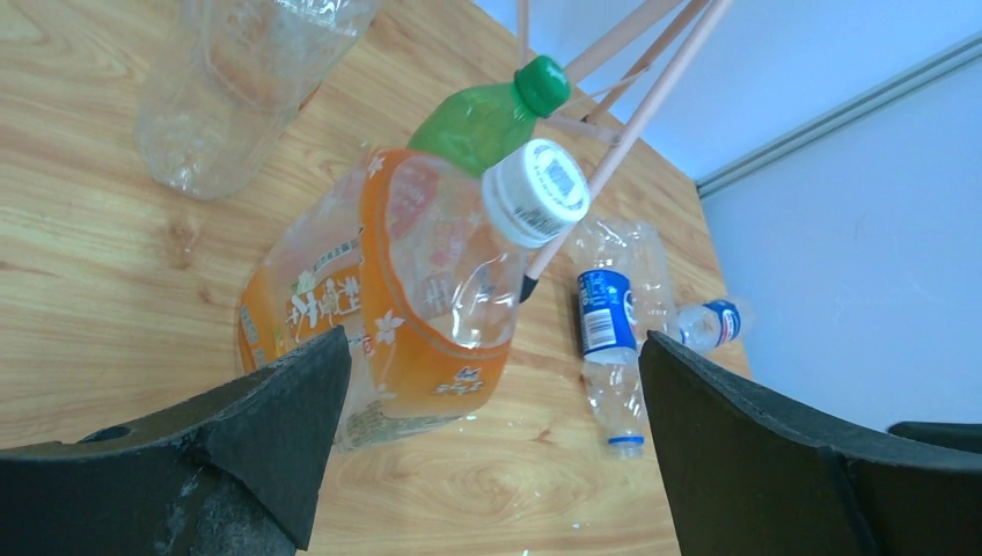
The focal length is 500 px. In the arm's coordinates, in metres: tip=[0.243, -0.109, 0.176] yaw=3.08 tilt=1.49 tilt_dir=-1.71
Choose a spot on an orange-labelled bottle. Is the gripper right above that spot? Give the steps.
Orange-labelled bottle: at (407, 300)
Going straight down, the gripper lands at: (437, 369)
Gap right in the image ≈ -0.016 m
Gap up in the image ≈ 0.018 m
Image right, in the arm's axes = (cos(yaw), sin(yaw)) = (cos(3.08), sin(3.08)) = (-0.998, 0.062)
Image up, in the arm's axes = (-sin(yaw), cos(yaw)) = (-0.062, -0.998)
Move = gap right · image right + gap up · image up = -0.016 · (-0.998, 0.062) + 0.018 · (-0.062, -0.998) = (0.015, -0.019) m
Goal = tip + move = (0.243, -0.109) + (0.015, -0.019) = (0.258, -0.128) m
Distance to move = √(0.015² + (-0.019)²) = 0.024 m
Lined up (within 0.02 m)? 0.024 ≥ 0.02, so no
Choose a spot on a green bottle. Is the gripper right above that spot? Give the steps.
Green bottle: at (481, 121)
Going straight down, the gripper lands at: (437, 369)
Gap right in the image ≈ 0.034 m
Gap up in the image ≈ 0.173 m
Image right, in the arm's axes = (cos(yaw), sin(yaw)) = (cos(3.08), sin(3.08)) = (-0.998, 0.062)
Image up, in the arm's axes = (-sin(yaw), cos(yaw)) = (-0.062, -0.998)
Move = gap right · image right + gap up · image up = 0.034 · (-0.998, 0.062) + 0.173 · (-0.062, -0.998) = (-0.045, -0.171) m
Goal = tip + move = (0.243, -0.109) + (-0.045, -0.171) = (0.198, -0.280) m
Distance to move = √((-0.045)² + (-0.171)²) = 0.177 m
Lined up (within 0.02 m)? 0.177 ≥ 0.02, so no
